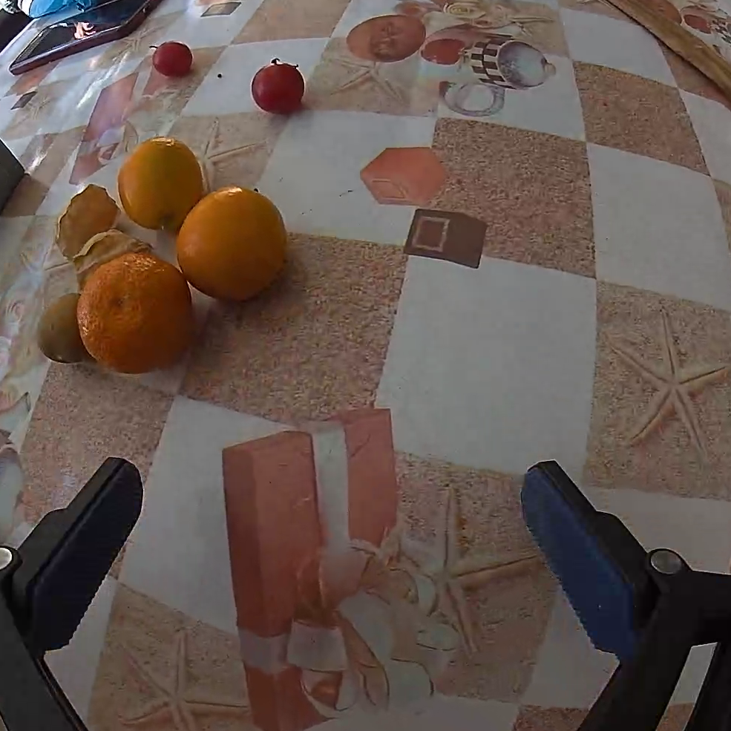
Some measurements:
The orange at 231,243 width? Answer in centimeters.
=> 3.3 cm
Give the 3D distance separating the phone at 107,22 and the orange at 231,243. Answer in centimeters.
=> 31.4 cm
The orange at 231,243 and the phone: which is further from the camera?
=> The phone
